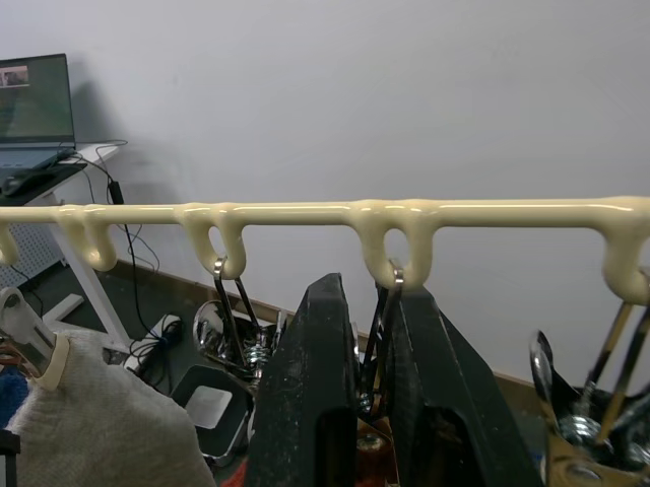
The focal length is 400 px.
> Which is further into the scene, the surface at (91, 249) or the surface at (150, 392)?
the surface at (150, 392)
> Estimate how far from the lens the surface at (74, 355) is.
roughly 6.0 inches
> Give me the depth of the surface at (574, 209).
roughly 2.7 inches
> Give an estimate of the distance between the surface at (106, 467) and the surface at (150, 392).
roughly 1.3 inches
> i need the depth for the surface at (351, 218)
roughly 3.1 inches
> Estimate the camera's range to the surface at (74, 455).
roughly 6.1 inches
